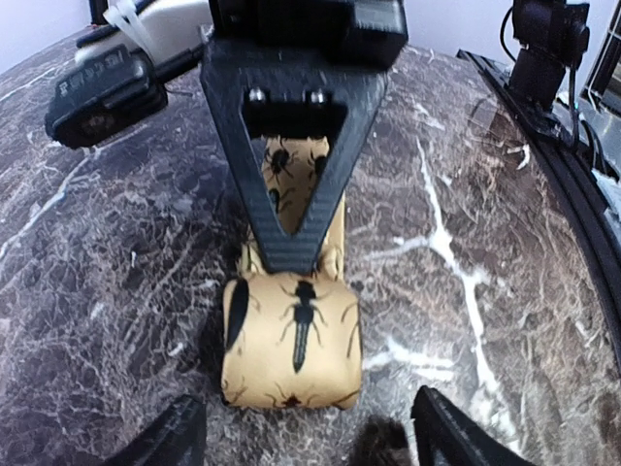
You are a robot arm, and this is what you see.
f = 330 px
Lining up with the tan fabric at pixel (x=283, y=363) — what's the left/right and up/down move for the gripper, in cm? Left 0.7 cm, up 2.0 cm
